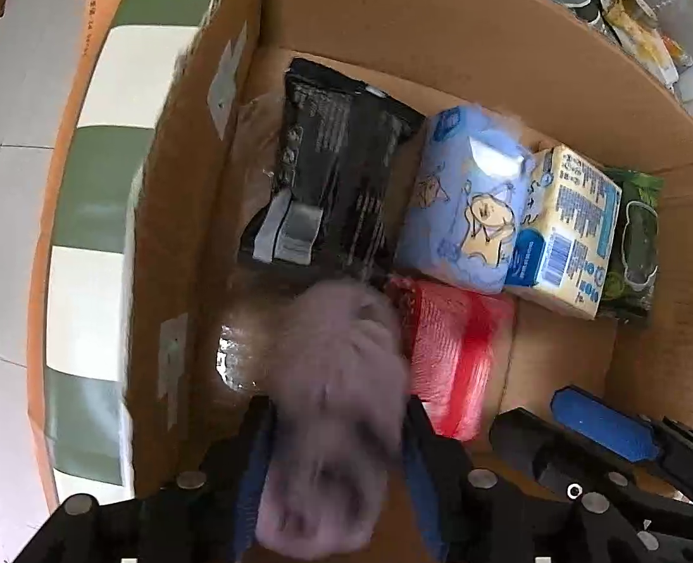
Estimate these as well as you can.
[request] hey which is further back, the spot at 106,427 or the spot at 521,19
Reply in plain English.
[reply] Probably the spot at 106,427.
[request] Estimate the camera's range to the spot at 437,301. Reply in plain English.
[reply] Somewhere near 19.5cm.
[request] How far is the spot at 531,91 from where the picture was taken? Reply in plain English.
[reply] I'd say 19.7cm.
[request] Say the depth of the spot at 284,184. Reply in plain English.
[reply] Estimated at 17.7cm.
[request] Need depth of the spot at 243,291 from the camera. Reply in plain English.
[reply] It's about 20.0cm away.
[request] Give an estimate of the distance between the spot at 437,301 and the spot at 106,427. Reply in plain English.
[reply] My estimate is 20.6cm.
[request] the depth at the spot at 528,401? Reply in plain English.
[reply] 24.7cm, roughly.
